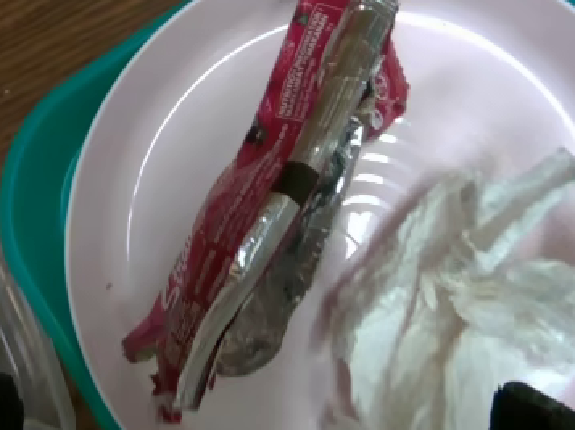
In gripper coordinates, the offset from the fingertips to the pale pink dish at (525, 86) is 9 cm to the right, 4 cm up and 10 cm forward.
